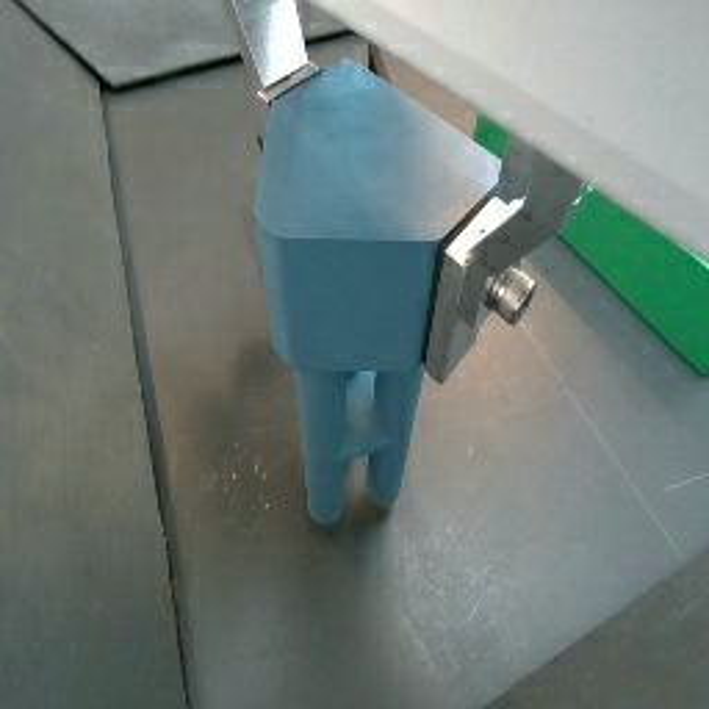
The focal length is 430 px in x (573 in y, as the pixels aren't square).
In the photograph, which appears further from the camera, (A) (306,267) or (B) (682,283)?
(B) (682,283)

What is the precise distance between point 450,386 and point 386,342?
0.154 metres

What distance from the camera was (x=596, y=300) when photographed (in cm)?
31.3

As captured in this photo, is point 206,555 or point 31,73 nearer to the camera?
point 206,555

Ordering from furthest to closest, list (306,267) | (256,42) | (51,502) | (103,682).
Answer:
1. (51,502)
2. (103,682)
3. (256,42)
4. (306,267)

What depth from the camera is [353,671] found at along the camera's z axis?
0.667ft

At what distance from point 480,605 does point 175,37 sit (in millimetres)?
487

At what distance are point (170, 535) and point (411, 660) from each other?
13.5 cm

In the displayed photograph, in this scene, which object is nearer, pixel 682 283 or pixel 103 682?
pixel 103 682

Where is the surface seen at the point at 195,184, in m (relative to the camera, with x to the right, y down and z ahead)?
(-0.132, -0.112, 0.376)

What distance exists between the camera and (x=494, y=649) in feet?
0.681

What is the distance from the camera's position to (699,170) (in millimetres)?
55

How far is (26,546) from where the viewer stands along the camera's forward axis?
0.177 metres

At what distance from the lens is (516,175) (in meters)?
0.100

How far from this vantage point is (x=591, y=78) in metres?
0.059

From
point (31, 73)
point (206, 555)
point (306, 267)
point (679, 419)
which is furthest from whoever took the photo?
point (31, 73)

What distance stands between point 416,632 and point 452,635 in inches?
0.69

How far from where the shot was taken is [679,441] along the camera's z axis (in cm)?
25.9

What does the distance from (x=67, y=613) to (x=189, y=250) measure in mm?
214

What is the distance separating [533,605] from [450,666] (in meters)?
0.050

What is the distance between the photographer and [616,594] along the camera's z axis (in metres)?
0.219

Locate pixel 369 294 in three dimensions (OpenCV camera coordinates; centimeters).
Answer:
(0.7, -1.3, 12.2)

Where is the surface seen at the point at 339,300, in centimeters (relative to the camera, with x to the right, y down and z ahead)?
(-0.2, -1.2, 12.3)
